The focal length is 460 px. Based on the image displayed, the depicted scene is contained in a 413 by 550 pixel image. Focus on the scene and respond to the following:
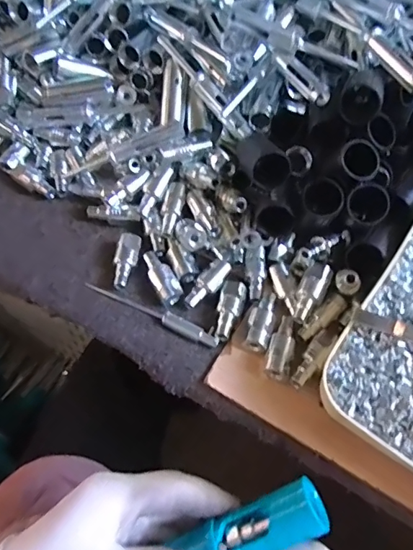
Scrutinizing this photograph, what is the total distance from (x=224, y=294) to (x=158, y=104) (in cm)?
21.0

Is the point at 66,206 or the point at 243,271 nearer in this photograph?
the point at 243,271

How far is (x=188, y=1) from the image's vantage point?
46.0 cm

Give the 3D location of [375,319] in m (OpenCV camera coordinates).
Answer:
(0.121, 0.032, 0.330)

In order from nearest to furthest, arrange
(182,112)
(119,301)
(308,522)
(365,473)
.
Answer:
(308,522)
(365,473)
(119,301)
(182,112)

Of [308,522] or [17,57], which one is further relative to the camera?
[17,57]

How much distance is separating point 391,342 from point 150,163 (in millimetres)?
265

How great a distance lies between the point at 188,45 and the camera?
444 millimetres

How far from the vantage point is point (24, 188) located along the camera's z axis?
1.544 feet

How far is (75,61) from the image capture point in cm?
47.1

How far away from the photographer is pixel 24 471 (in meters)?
0.488

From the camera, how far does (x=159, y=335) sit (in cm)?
39.3

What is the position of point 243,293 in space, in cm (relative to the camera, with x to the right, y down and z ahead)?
(3.3, 1.6, 40.3)

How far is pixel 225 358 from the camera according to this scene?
37.8 cm

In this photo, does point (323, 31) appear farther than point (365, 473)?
Yes

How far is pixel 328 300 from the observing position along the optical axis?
39.4 cm

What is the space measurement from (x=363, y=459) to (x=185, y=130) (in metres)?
0.321

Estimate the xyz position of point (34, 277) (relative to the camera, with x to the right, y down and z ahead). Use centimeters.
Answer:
(-15.7, 0.2, 41.7)

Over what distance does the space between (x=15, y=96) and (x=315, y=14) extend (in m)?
0.320

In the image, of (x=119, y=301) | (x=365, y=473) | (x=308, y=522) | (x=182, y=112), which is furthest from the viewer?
(x=182, y=112)

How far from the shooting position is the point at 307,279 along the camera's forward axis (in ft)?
1.246

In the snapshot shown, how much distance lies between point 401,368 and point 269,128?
242mm

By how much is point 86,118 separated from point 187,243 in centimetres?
18.3
